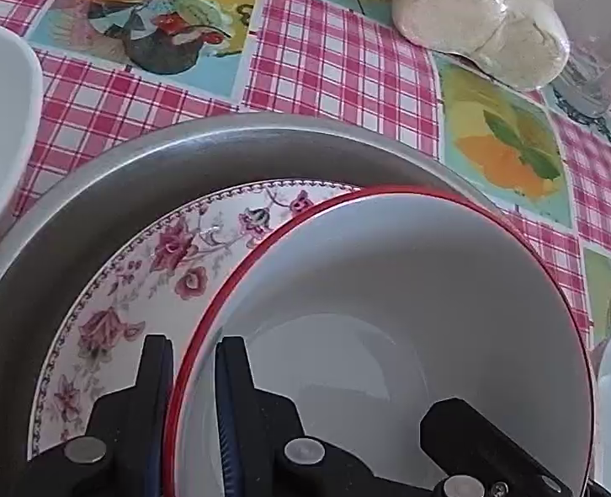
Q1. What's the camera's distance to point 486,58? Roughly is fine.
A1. Around 35cm.

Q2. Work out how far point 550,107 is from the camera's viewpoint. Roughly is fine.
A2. Roughly 39cm from the viewpoint.

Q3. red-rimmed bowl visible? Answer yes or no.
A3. yes

